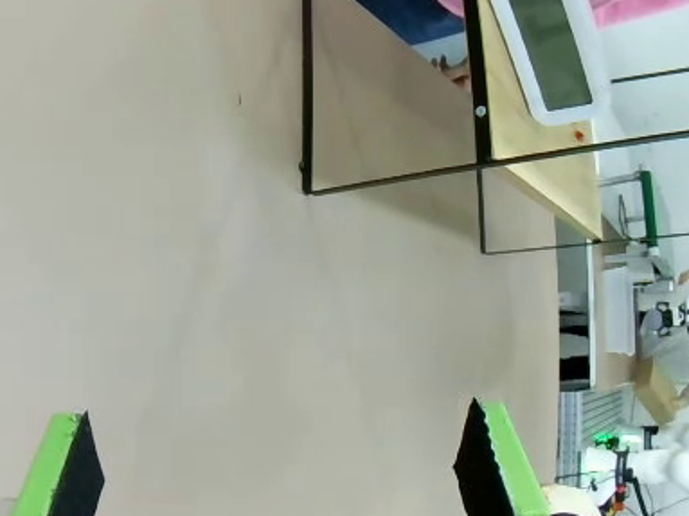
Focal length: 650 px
Q: Depth reading at the spot at pixel (161, 418) (centimeters)?
A: About 35cm.
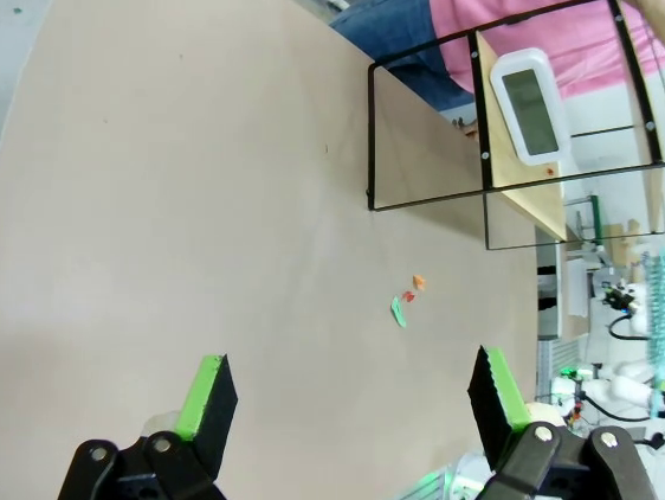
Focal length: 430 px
Q: Depth reading at the spot at pixel (286, 286) (centimeters)?
A: About 39cm.
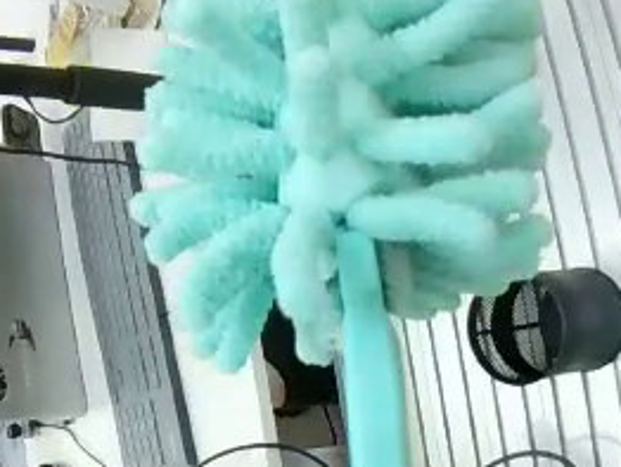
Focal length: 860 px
Q: Depth reading at the spot at pixel (323, 41) (centimeters)?
A: About 16cm.
